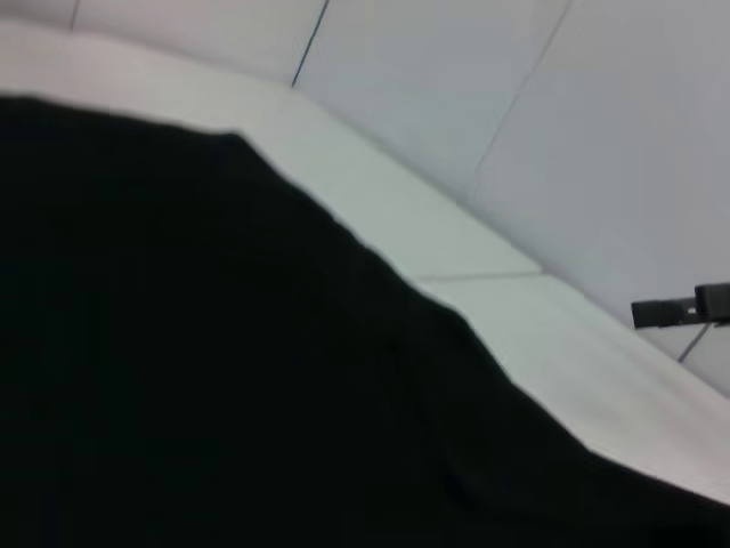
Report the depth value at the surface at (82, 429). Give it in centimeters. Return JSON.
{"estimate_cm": 32.6}
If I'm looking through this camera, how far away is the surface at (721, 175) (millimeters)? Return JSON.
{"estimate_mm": 859}
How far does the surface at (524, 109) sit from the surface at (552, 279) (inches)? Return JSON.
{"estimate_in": 9.8}
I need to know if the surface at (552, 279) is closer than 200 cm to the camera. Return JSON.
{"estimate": true}
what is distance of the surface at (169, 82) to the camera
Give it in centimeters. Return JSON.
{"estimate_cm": 88.8}
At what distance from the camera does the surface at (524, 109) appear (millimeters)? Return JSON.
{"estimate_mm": 999}
